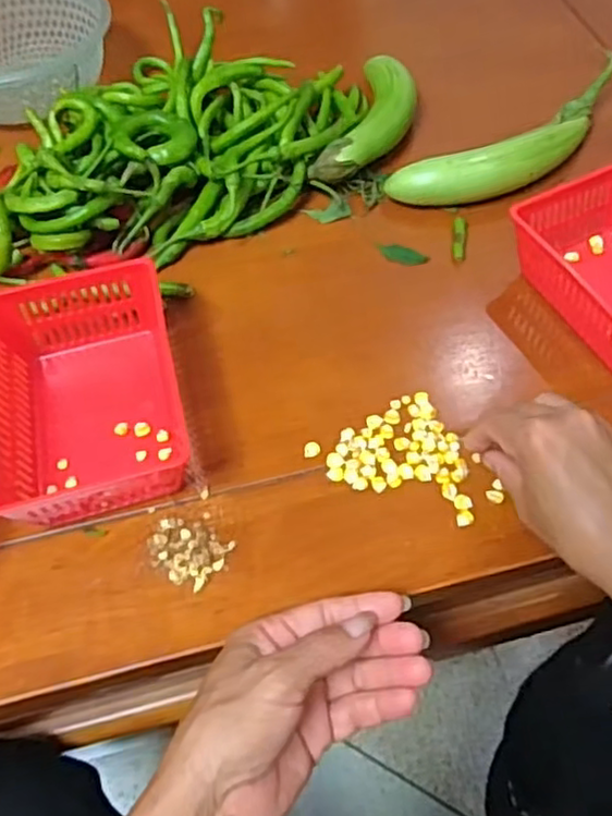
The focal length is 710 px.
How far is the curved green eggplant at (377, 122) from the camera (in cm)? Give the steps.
Edges: (396, 58), (330, 184)
Real size ≈ 12.0 cm
Apparent size = √((396 - 330)² + (184 - 58)²) = 142 px
Distance from the camera = focal length · real size / apparent size = 710 · 12.0 / 142 = 60.0 cm
